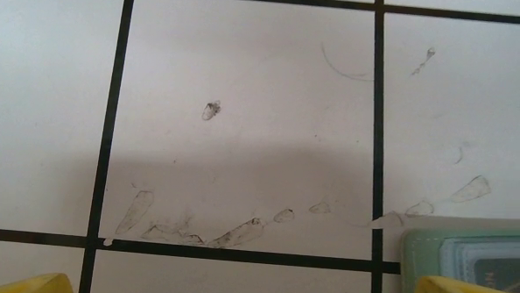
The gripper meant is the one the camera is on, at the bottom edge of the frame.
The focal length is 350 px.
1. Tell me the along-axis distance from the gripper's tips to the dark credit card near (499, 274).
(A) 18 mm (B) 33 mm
(A)
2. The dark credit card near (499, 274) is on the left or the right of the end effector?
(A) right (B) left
(A)
